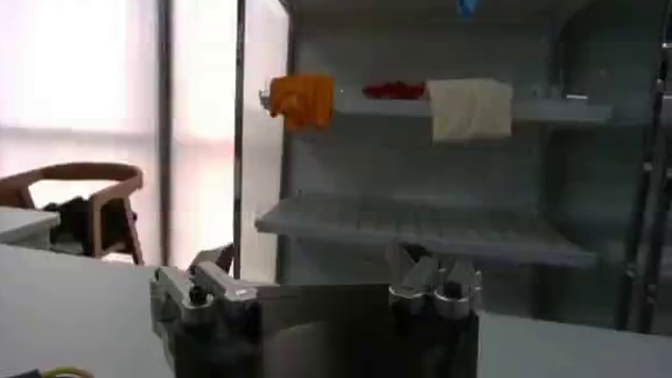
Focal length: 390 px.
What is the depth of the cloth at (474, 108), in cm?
94.8
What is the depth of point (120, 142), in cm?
198.7
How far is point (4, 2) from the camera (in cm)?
207.1
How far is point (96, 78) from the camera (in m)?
1.98
